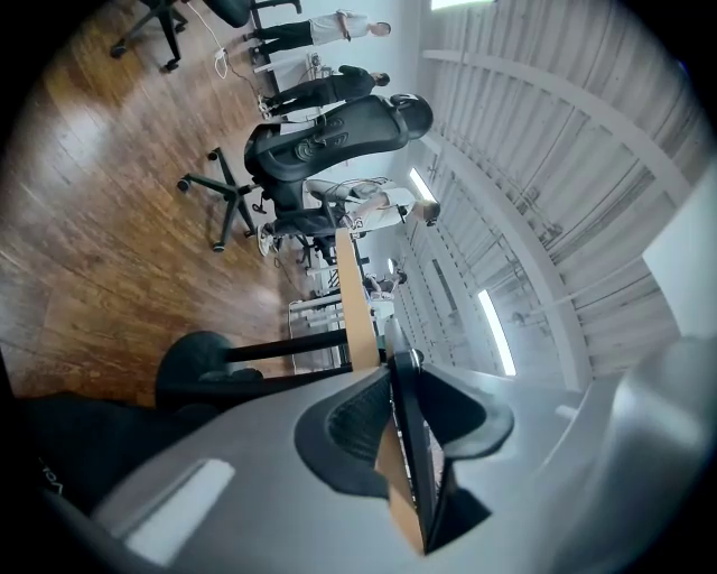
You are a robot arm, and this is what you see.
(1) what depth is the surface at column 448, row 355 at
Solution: The distance between the lens and the surface at column 448, row 355 is 362.6 centimetres.
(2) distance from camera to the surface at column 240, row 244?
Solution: Along the camera's viewing axis, the surface at column 240, row 244 is 81.4 centimetres out.
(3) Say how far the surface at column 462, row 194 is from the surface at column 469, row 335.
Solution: The surface at column 462, row 194 and the surface at column 469, row 335 sit about 242.4 centimetres from each other.
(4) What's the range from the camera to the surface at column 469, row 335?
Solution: In camera coordinates, the surface at column 469, row 335 has a depth of 266.1 centimetres.
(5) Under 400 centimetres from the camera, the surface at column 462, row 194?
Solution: Yep.
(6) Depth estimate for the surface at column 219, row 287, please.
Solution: The surface at column 219, row 287 lies at roughly 60.3 centimetres from the camera.
